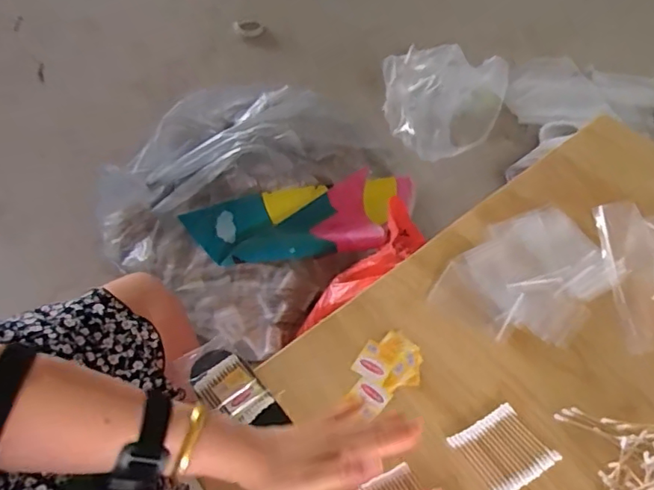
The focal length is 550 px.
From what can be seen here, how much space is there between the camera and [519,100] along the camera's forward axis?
5.421 ft

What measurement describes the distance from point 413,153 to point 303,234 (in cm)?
50.4

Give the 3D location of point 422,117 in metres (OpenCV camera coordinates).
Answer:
(0.249, -0.332, 1.435)

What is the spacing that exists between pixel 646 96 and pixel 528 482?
1517 millimetres

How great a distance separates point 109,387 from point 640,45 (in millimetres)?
2248

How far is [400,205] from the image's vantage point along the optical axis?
102.9 cm

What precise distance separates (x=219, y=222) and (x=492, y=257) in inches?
24.77

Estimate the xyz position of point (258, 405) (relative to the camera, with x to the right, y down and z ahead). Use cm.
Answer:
(-7.3, 17.2, 58.8)

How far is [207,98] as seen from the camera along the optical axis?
133.9cm

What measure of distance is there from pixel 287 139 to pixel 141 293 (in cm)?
57.0

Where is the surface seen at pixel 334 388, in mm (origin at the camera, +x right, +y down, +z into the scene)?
(8, 159, 608)

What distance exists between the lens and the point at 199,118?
1346mm

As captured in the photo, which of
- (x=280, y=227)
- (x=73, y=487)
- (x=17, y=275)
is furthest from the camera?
(x=17, y=275)

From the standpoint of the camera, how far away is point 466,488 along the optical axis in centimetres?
53.8

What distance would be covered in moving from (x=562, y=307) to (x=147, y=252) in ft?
2.853

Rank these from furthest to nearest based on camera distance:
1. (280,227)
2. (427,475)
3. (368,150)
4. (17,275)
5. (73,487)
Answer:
(17,275) > (368,150) > (280,227) > (427,475) > (73,487)

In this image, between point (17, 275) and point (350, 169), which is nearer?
point (350, 169)

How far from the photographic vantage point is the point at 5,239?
1430 millimetres

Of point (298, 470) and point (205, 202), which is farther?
point (205, 202)

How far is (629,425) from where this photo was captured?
577 millimetres

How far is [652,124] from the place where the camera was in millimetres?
1628

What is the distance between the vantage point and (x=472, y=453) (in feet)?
1.844

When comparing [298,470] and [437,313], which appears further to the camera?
[437,313]
